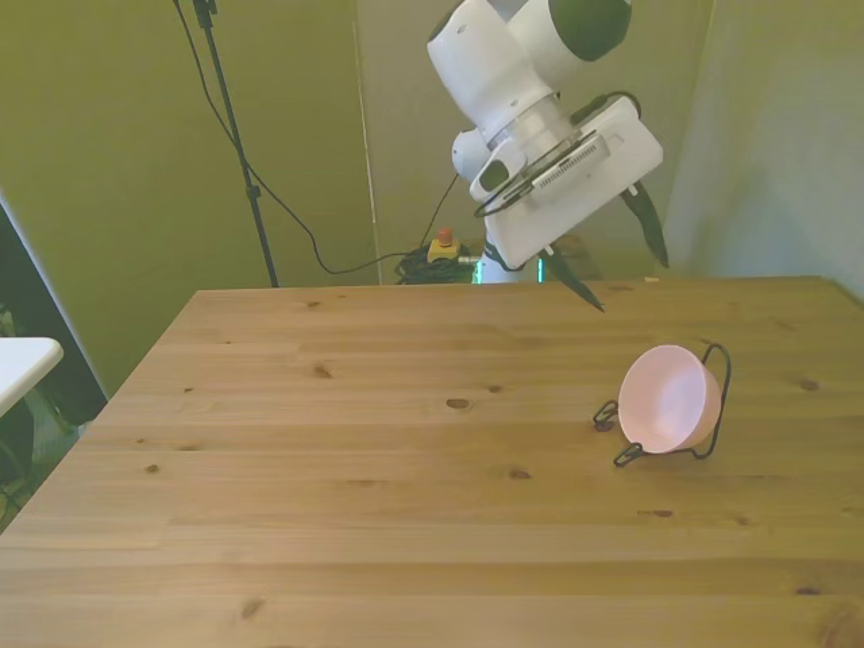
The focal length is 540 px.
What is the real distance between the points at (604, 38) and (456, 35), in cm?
15.1
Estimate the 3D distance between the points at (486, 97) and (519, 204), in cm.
11.3
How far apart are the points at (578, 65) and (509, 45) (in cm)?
9.2
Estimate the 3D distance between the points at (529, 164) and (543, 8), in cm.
16.2
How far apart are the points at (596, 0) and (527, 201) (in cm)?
20.1
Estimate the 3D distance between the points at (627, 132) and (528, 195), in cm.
11.6
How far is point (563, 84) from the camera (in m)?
0.60
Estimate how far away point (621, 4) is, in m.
0.53
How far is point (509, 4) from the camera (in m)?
0.75
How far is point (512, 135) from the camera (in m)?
0.54
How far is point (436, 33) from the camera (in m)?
0.54
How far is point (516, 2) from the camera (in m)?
0.74
